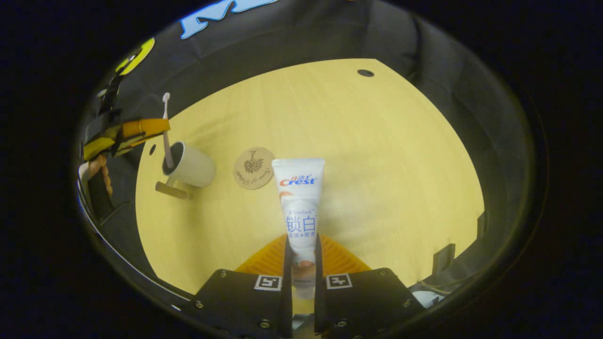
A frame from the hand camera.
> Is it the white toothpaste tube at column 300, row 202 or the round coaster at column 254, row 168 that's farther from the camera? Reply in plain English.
Farther: the round coaster
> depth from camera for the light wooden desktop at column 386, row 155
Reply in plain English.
Depth: 25.4 cm.
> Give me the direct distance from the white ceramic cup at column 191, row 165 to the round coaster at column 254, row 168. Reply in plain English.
Around 12.8 cm, point to point.
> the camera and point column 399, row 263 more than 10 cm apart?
yes
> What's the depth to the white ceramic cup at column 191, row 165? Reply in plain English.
Close to 24.1 cm.
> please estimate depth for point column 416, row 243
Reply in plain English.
It's 19.9 cm away.
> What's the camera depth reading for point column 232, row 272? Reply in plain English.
7.0 cm, roughly.
